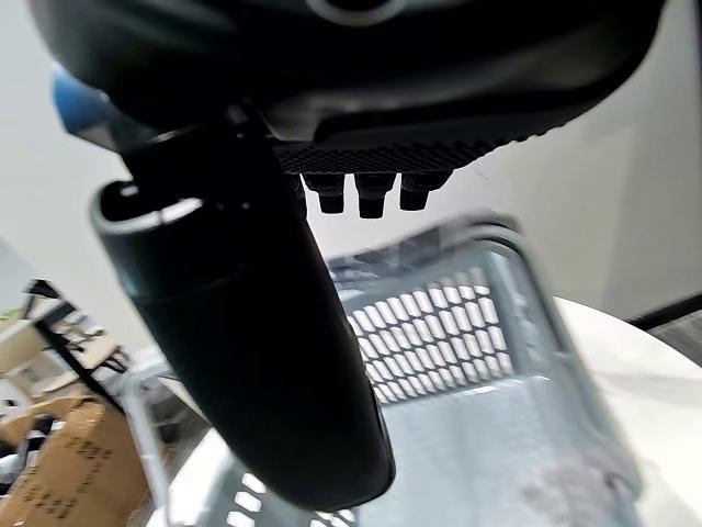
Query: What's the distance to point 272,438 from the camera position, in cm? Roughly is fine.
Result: Its depth is about 7 cm.
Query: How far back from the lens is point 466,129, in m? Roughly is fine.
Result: Its depth is about 0.06 m.
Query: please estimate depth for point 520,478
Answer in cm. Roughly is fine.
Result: About 32 cm.
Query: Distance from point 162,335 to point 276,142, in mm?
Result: Approximately 40 mm.
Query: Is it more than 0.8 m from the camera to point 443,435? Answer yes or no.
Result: No
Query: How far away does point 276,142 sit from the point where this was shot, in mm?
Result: That's 63 mm.
